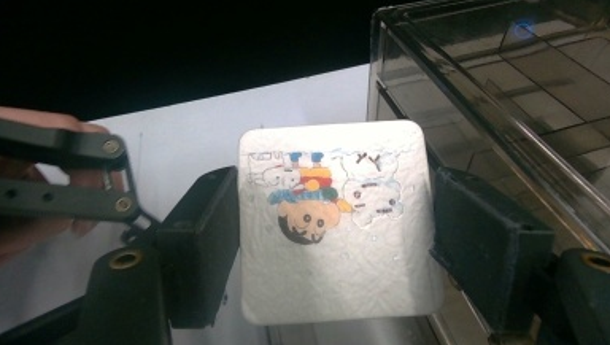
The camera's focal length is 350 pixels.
I'd like to know which is nearer the camera: the point at (69, 193) or the point at (210, 302). The point at (210, 302) sits closer.
Tell me the distance between the camera and the white picture card at (335, 221). It's roughly 8.7 cm from the lens.
Which one is deeper in the image, the point at (102, 193) or the point at (226, 296)? Farther: the point at (226, 296)
Estimate the distance that separates the white picture card at (335, 221) and the point at (102, 193). Looks like 8.4 cm.
what's the real distance the point at (69, 193) to the point at (210, 302) roughly 7.5 cm
How far is the point at (542, 196) from me, looking through this camera? 8.0 cm.
The point at (183, 174) is how far from the camera? It's about 23.9 cm away.
